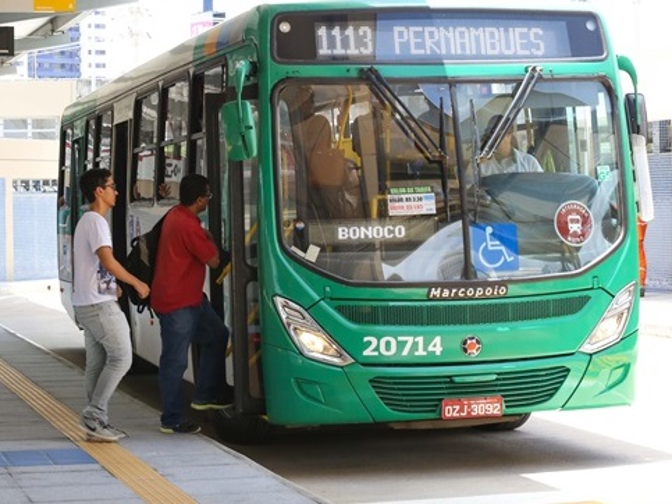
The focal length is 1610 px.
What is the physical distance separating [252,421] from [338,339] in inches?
57.9

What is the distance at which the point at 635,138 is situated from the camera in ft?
34.0

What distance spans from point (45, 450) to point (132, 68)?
5365 millimetres

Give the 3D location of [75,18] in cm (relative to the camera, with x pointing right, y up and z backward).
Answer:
(-392, 351, -2415)

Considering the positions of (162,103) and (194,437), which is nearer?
(194,437)

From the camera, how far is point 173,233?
34.0ft

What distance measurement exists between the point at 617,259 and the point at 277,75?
2404 mm

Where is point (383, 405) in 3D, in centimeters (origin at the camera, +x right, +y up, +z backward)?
(28, -92, -966)

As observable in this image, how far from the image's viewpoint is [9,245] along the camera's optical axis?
36.6 meters

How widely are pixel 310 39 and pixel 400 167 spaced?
97 centimetres

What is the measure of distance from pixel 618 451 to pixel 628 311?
1142 mm

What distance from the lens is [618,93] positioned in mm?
10249

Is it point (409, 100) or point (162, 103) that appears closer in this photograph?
point (409, 100)

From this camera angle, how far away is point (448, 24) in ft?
33.0

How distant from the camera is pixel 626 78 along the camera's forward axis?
26192 millimetres

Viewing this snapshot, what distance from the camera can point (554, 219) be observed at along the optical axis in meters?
10.0

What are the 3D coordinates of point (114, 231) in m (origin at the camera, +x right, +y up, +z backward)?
(-2.00, 0.18, -14.52)

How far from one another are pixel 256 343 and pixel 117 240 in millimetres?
4706

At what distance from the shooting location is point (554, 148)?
10.1 m

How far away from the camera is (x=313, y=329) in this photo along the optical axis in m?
9.67
